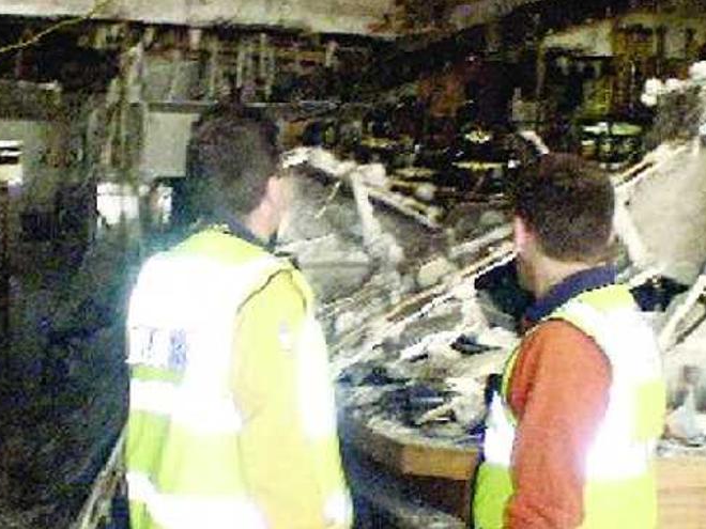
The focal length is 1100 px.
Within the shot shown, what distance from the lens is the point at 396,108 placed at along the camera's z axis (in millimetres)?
10103

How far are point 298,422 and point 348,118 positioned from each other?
7703 millimetres

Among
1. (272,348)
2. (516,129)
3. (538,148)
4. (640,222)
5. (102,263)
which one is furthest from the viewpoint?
(102,263)

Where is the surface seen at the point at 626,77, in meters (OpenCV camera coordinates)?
(2.27, -1.56, 9.26)

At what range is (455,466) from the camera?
4.78 m

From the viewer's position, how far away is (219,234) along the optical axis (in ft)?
8.88

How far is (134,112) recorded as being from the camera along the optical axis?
10596 mm

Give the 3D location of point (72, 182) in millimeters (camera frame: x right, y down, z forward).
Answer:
(-3443, -1010, 13446)

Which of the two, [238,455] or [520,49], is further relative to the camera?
[520,49]

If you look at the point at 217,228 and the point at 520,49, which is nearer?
the point at 217,228

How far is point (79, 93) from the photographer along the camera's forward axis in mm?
11681

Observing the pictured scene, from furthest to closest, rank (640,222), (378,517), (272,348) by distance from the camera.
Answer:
(640,222), (378,517), (272,348)

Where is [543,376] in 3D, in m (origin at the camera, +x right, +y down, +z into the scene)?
(0.44, 0.26, 2.53)

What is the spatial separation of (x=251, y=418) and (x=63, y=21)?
16.9 feet

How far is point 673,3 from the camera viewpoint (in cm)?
753

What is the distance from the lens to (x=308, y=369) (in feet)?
8.64

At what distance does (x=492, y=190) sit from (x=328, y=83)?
1.69m

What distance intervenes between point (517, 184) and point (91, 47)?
20.9 feet

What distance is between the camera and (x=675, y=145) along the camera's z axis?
6.99 metres

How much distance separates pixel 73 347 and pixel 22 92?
8.83 ft

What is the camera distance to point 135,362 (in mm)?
2851

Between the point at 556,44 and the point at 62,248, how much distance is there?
7706 mm

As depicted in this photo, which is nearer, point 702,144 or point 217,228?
point 217,228
